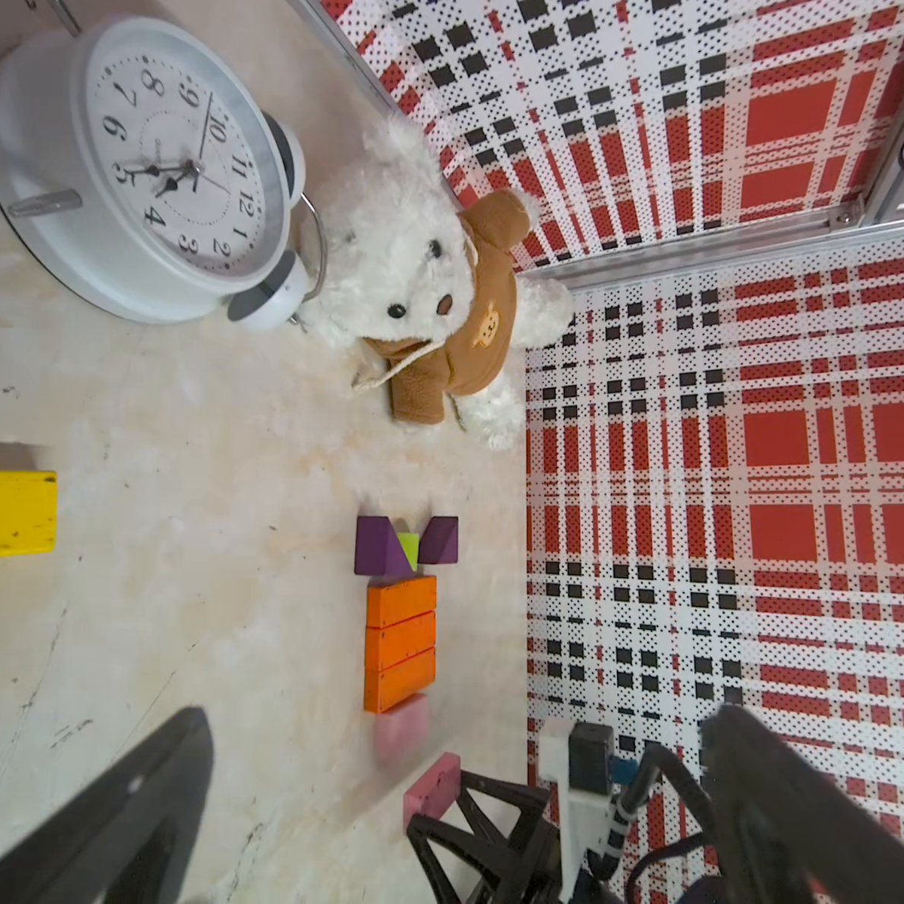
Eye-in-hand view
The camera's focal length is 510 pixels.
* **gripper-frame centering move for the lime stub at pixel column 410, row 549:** left 37 mm and down 176 mm
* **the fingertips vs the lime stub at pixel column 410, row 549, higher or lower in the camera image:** lower
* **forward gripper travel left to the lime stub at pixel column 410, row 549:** 283 mm
